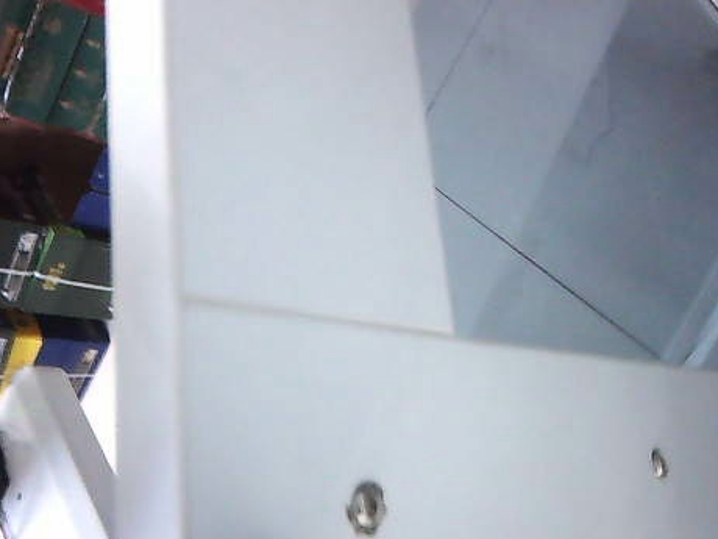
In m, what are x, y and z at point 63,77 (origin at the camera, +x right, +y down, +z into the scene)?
(-0.476, -0.308, 1.159)

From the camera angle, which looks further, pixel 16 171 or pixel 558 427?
pixel 16 171

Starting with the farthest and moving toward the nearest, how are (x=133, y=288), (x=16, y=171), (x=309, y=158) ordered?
(x=16, y=171)
(x=309, y=158)
(x=133, y=288)

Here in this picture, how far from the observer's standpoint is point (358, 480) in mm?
113

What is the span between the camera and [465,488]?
0.440 ft

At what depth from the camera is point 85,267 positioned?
1395 millimetres

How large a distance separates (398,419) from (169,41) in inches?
2.83

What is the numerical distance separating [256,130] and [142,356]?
42 millimetres

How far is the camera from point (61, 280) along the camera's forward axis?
1.381m

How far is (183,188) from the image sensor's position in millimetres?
106

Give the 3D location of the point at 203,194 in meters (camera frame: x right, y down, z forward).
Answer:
(-0.024, -0.011, 0.108)

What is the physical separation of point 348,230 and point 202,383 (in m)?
0.041

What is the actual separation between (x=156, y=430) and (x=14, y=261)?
1353 mm

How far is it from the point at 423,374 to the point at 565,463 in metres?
0.057

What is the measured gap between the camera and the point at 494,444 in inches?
5.73

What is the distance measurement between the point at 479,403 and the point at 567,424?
3.9 centimetres

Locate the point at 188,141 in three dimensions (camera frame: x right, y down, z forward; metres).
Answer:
(-0.026, -0.019, 0.108)

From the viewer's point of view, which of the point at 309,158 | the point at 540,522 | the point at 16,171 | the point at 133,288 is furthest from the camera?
the point at 16,171

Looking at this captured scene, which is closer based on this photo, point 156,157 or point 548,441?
point 156,157

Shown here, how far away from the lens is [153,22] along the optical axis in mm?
106

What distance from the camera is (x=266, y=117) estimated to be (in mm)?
119

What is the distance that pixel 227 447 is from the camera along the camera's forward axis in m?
0.100

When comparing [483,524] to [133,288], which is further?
[483,524]
